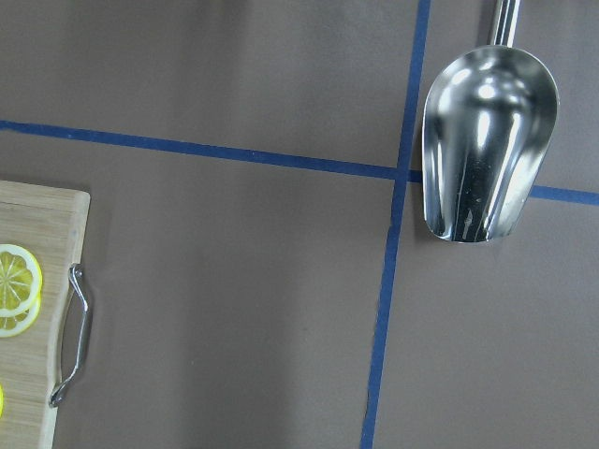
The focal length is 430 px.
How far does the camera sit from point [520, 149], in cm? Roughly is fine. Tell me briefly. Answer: I'd estimate 32 centimeters.
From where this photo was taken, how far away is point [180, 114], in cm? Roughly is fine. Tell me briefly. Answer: I'd estimate 36 centimeters.
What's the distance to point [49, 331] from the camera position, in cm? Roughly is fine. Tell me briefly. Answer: I'd estimate 35 centimeters.
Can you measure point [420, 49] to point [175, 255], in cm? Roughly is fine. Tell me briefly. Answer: Approximately 27 centimeters.
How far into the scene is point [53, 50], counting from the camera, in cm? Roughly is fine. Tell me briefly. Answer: That's 37 centimeters.
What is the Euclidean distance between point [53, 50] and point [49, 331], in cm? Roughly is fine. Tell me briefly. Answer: Best guess: 24 centimeters.
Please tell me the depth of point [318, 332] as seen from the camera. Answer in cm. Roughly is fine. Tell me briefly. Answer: About 35 centimeters.
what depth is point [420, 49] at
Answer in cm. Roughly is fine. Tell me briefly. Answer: Around 36 centimeters.
